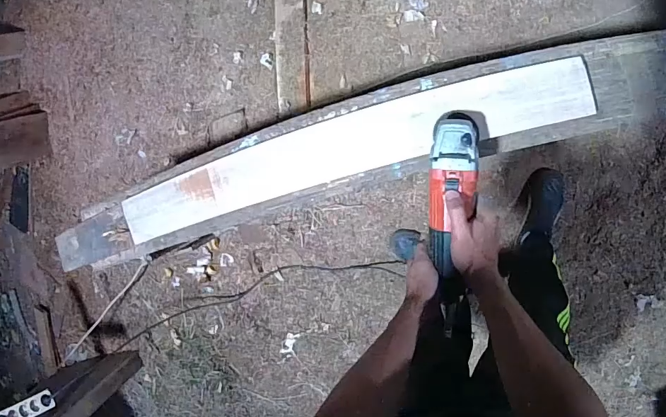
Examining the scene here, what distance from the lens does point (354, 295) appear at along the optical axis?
4.303ft

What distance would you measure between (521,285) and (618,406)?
68.1 centimetres

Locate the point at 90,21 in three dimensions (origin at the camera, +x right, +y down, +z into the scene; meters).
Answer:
(-0.939, -0.679, 1.331)

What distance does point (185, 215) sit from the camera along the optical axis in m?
0.788

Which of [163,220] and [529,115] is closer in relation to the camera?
[529,115]

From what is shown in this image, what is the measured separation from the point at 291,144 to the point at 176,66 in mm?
796

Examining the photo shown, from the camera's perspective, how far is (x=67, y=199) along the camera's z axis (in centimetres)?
151.4

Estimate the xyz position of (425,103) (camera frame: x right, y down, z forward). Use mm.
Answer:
(132, -156, 621)

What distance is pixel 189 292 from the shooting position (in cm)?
143.1

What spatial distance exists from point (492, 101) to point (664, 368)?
1.218 meters

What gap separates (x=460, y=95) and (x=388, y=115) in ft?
0.372

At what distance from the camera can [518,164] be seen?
1154 millimetres

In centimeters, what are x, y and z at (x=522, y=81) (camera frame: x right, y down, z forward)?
(26.6, -19.0, 57.1)

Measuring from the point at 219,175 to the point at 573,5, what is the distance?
0.962 meters

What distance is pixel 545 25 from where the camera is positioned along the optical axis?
0.965m

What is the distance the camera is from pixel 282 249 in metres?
1.299

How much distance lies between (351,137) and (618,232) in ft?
2.861

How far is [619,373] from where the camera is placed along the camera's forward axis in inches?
44.53

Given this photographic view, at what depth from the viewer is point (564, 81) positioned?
0.555 meters
